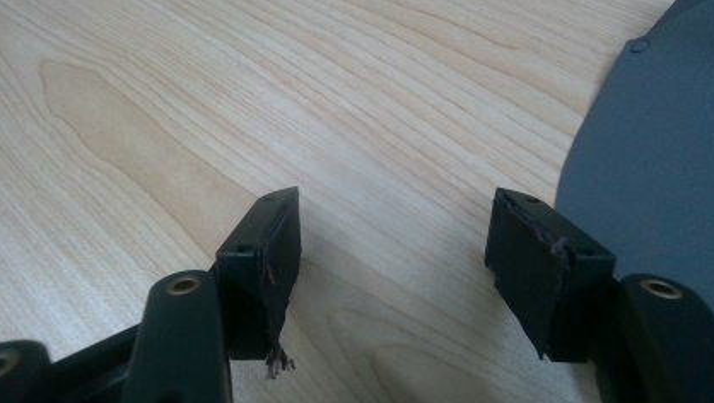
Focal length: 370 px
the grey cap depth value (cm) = 11.7
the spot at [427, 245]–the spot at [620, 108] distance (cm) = 8.8
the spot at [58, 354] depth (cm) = 9.7
